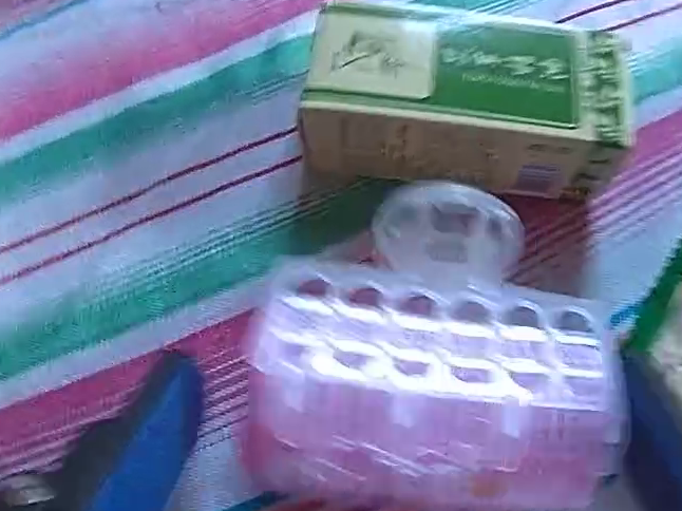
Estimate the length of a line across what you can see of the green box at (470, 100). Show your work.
Real size ≈ 7.0 cm
Opposite edges: (304, 84), (631, 117)
Apparent size = √((631 − 304)² + (117 − 84)²) = 329 px
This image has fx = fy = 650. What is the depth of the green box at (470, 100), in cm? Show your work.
Distance = focal length × real size ÷ apparent size = 650 × 7.0 ÷ 329 = 13.8 cm
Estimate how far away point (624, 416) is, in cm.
10.0
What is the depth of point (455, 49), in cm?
13.8
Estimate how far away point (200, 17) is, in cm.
17.5
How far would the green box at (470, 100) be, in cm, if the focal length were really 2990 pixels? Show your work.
Distance = focal length × real size ÷ apparent size = 2990 × 7.0 ÷ 329 = 63.6 cm
